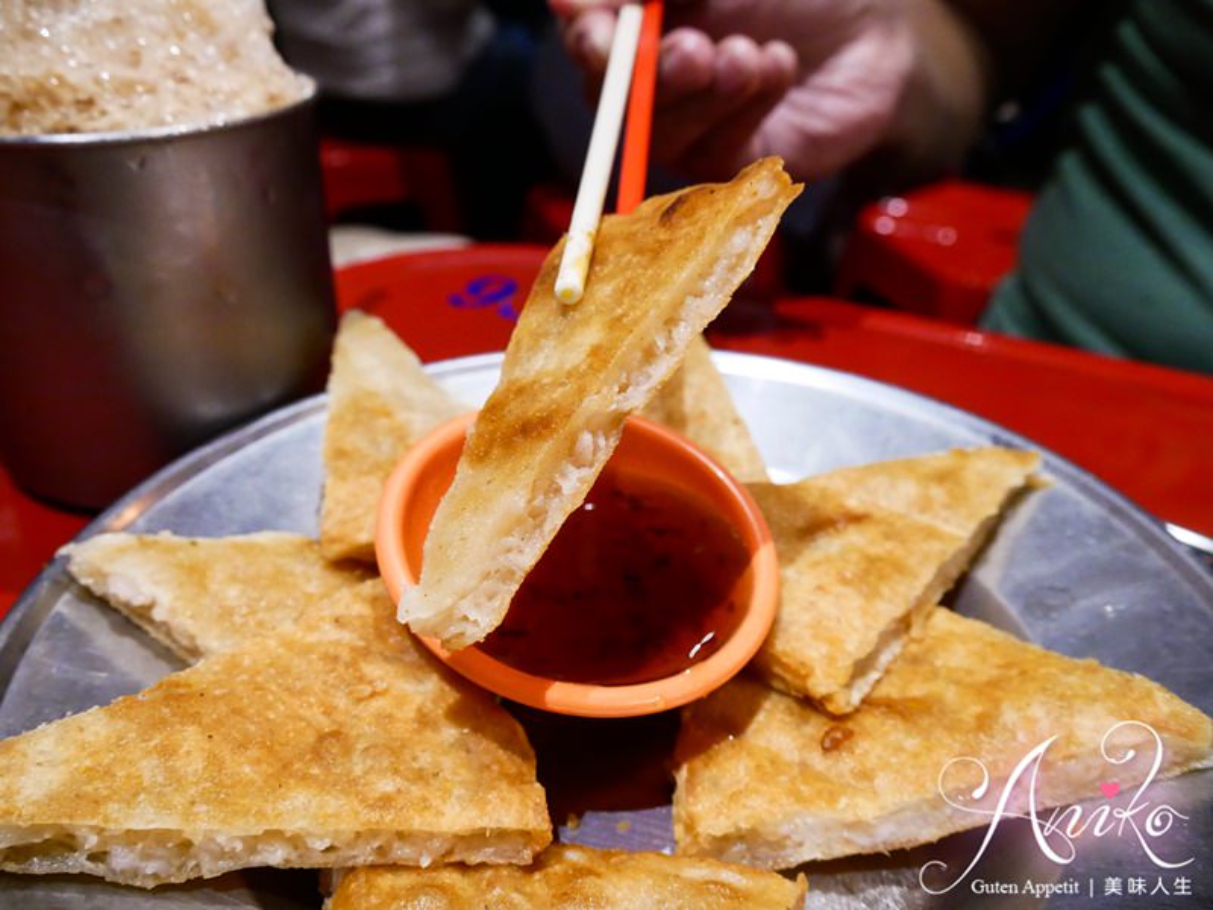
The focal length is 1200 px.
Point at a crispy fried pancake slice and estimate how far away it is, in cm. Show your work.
Pixel: (582, 387)
Edges: (414, 628), (764, 160)
Size in pixels = √((764 - 414)² + (628 - 160)²) = 584 px
Actual size ≈ 10.1 cm
Depth = focal length × actual size / size in pixels = 1200 × 10.1 / 584 = 20.8 cm
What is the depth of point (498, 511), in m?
0.20
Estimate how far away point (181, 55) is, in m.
0.26
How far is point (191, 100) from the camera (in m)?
0.26
